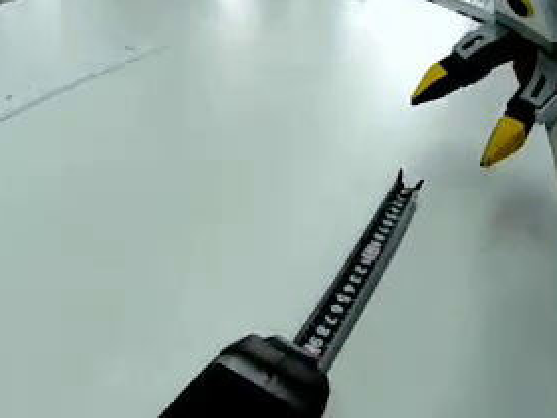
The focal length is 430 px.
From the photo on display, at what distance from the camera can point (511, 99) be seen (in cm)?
33.7

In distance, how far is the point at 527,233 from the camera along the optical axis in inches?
15.32

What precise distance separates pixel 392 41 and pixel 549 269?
685mm

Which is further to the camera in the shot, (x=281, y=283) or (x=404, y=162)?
(x=404, y=162)

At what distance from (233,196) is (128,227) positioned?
0.088 metres

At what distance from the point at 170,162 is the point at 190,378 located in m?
0.207

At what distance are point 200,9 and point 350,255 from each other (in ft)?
2.474

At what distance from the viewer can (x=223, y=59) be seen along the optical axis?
593 millimetres

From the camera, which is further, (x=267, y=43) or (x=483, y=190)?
(x=267, y=43)

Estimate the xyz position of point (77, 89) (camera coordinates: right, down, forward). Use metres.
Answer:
(-0.236, -0.151, 0.464)

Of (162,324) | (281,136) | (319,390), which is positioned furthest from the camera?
(281,136)

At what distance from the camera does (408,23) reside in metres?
1.142

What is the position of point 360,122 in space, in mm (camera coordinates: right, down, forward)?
(99, -104, 499)

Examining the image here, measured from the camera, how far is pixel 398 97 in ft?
1.954

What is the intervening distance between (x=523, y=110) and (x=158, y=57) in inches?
18.50

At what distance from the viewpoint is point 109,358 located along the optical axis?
0.211 m

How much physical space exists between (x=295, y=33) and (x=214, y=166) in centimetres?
51.7

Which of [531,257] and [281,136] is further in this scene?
[281,136]

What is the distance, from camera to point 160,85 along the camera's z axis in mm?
493

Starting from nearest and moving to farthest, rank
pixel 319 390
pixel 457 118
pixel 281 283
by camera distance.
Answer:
1. pixel 319 390
2. pixel 281 283
3. pixel 457 118

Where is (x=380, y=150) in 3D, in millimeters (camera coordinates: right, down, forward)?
(111, -64, 452)

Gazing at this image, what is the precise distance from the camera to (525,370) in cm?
25.7

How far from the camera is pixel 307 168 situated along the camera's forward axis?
15.48 inches
